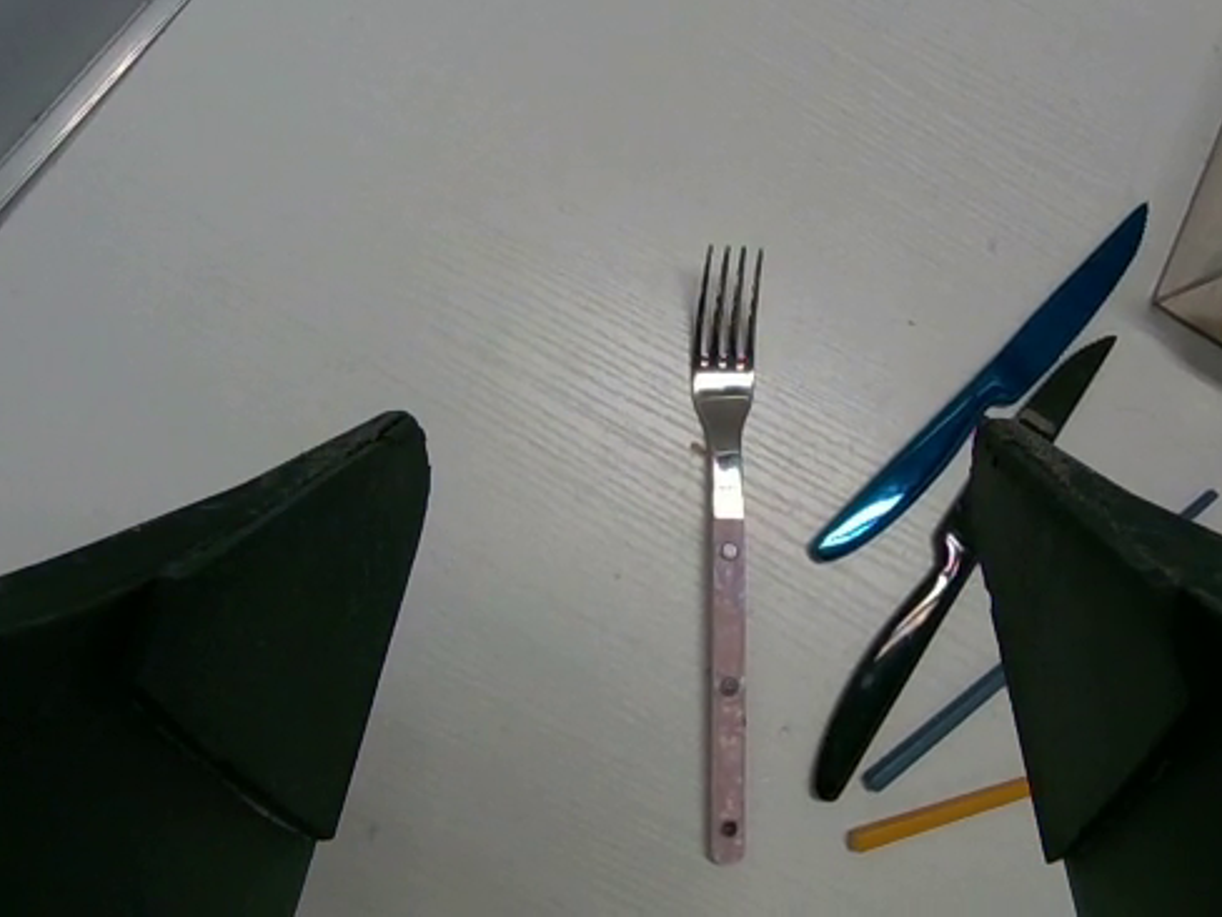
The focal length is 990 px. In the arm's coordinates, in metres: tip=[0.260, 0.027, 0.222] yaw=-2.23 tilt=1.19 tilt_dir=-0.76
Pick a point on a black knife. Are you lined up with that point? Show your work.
Black knife: at (902, 642)
Where the gripper would land if it went straight down: (572, 539)
Offset right in the picture ≈ 0.122 m
Offset up in the picture ≈ -0.035 m
Picture right, in the arm's axes = (cos(yaw), sin(yaw)) = (cos(-2.23), sin(-2.23)) = (-0.612, -0.790)
Picture up, in the arm's axes = (-sin(yaw), cos(yaw)) = (0.790, -0.612)
Move = offset right * picture right + offset up * picture up = 0.122 * (-0.612, -0.790) + (-0.035) * (0.790, -0.612) = (-0.102, -0.075) m
Goal = tip + move = (0.260, 0.027) + (-0.102, -0.075) = (0.158, -0.048) m
Length of the move = sqrt((-0.102)^2 + (-0.075)^2) = 0.127 m
Lined up (within 0.02 m)? 0.127 >= 0.02, so no
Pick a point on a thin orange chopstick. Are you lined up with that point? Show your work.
Thin orange chopstick: at (952, 810)
Where the gripper would land if it went straight down: (572, 539)
Offset right in the picture ≈ 0.140 m
Offset up in the picture ≈ -0.094 m
Picture right, in the arm's axes = (cos(yaw), sin(yaw)) = (cos(-2.23), sin(-2.23)) = (-0.612, -0.790)
Picture up, in the arm's axes = (-sin(yaw), cos(yaw)) = (0.790, -0.612)
Move = offset right * picture right + offset up * picture up = 0.140 * (-0.612, -0.790) + (-0.094) * (0.790, -0.612) = (-0.160, -0.053) m
Goal = tip + move = (0.260, 0.027) + (-0.160, -0.053) = (0.100, -0.026) m
Length of the move = sqrt((-0.160)^2 + (-0.053)^2) = 0.169 m
Lined up (within 0.02 m)? 0.169 >= 0.02, so no
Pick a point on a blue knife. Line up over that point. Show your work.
Blue knife: at (1080, 296)
Where the gripper would land if it went straight down: (572, 539)
Offset right in the picture ≈ 0.206 m
Offset up in the picture ≈ 0.103 m
Picture right, in the arm's axes = (cos(yaw), sin(yaw)) = (cos(-2.23), sin(-2.23)) = (-0.612, -0.790)
Picture up, in the arm's axes = (-sin(yaw), cos(yaw)) = (0.790, -0.612)
Move = offset right * picture right + offset up * picture up = 0.206 * (-0.612, -0.790) + 0.103 * (0.790, -0.612) = (-0.045, -0.226) m
Goal = tip + move = (0.260, 0.027) + (-0.045, -0.226) = (0.215, -0.199) m
Length of the move = sqrt((-0.045)^2 + (-0.226)^2) = 0.230 m
Lined up already (within 0.02 m)? 0.230 >= 0.02, so no
